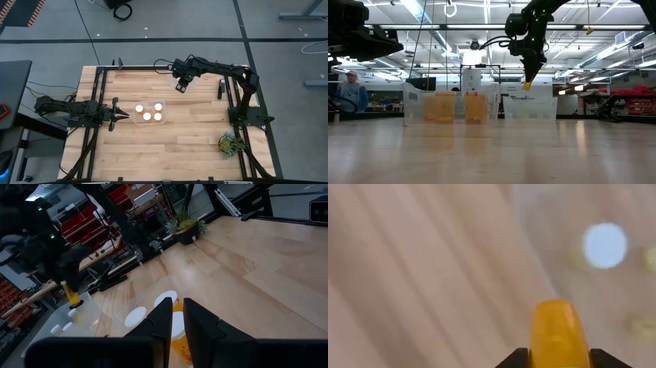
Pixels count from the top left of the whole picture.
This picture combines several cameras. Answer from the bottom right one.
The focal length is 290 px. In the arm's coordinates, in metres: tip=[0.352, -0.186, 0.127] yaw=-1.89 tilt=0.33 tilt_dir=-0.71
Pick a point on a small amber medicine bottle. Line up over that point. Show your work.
Small amber medicine bottle: pixel (557, 334)
Where the gripper would land: (563, 358)
Offset right in the picture ≈ -0.003 m
Offset up in the picture ≈ 0.009 m
Picture right, in the arm's axes = (cos(yaw), sin(yaw)) = (cos(-1.89), sin(-1.89)) = (-0.314, -0.949)
Picture up, in the arm's axes = (-sin(yaw), cos(yaw)) = (0.949, -0.314)
Move = offset right × picture right + offset up × picture up = -0.003 × (-0.314, -0.949) + 0.009 × (0.949, -0.314) = (0.009, 0.000) m
Target = tip + move = (0.352, -0.186) + (0.009, 0.000) = (0.361, -0.186) m
Distance to move = √(0.009² + 0.000²) = 0.009 m
Lined up before the move (within 0.02 m)? 0.009 < 0.02, so yes
